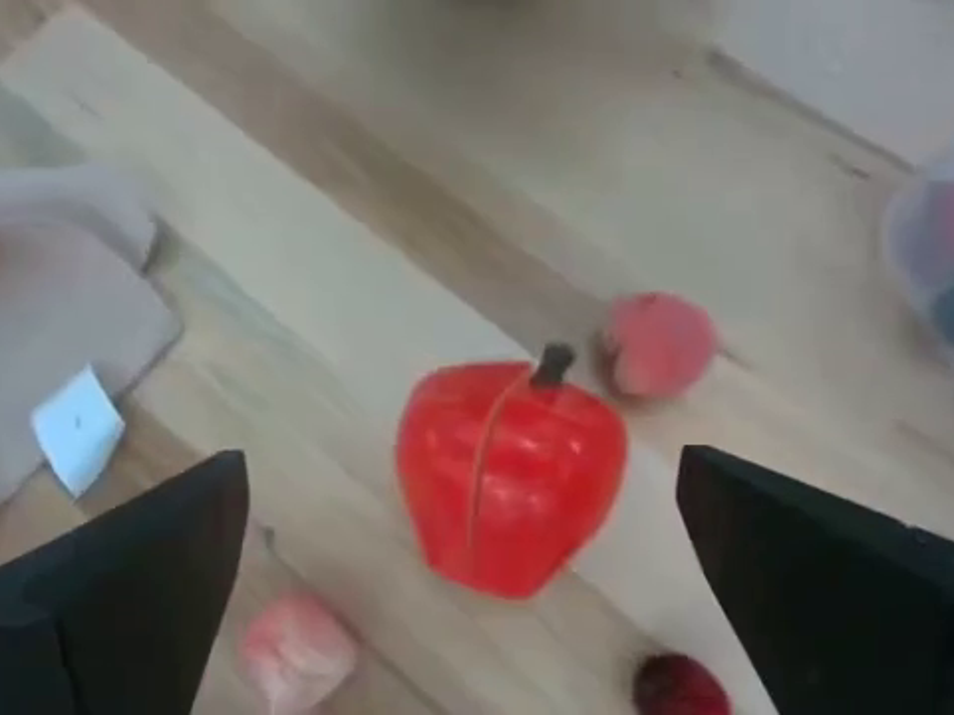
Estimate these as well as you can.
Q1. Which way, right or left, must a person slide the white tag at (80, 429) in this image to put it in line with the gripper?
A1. right

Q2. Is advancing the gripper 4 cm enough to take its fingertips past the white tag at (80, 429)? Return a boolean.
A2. false

